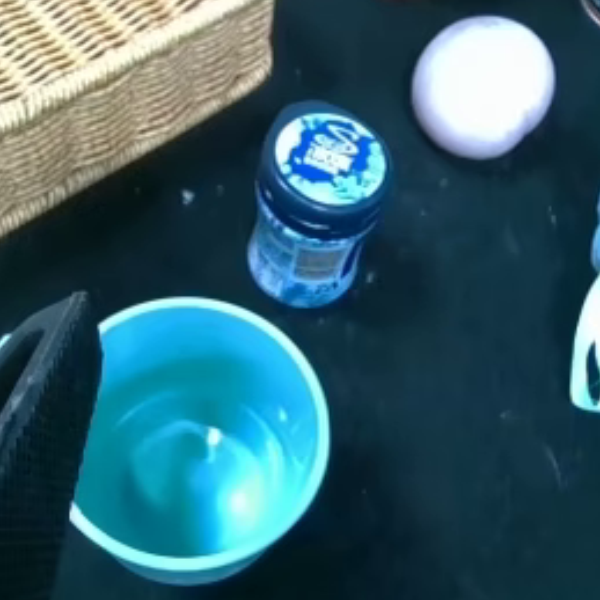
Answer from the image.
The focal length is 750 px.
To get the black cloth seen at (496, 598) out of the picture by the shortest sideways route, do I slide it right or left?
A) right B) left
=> A)
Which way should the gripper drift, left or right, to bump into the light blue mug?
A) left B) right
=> A)
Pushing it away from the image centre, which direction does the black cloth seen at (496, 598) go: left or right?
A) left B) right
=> B)
